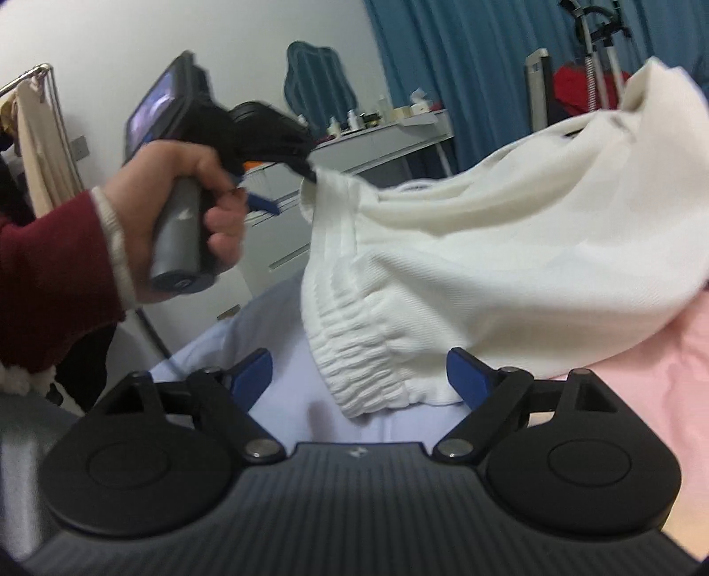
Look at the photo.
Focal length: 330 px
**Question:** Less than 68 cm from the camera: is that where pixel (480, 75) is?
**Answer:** no

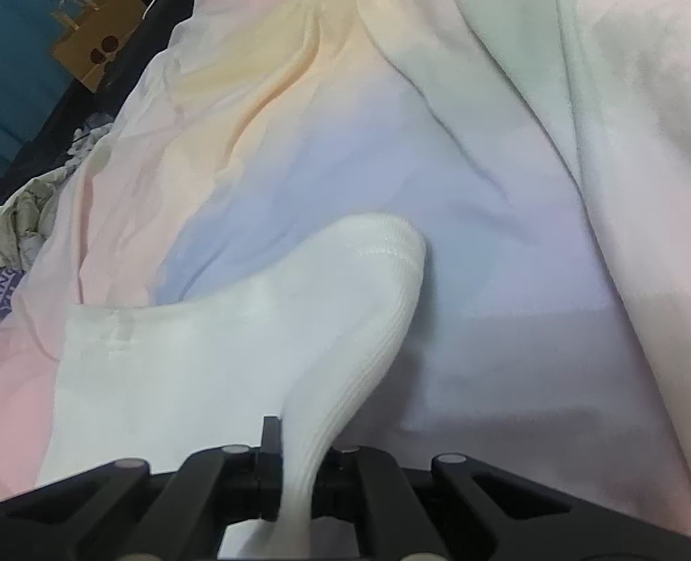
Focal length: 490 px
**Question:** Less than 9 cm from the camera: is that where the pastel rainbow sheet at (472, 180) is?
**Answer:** no

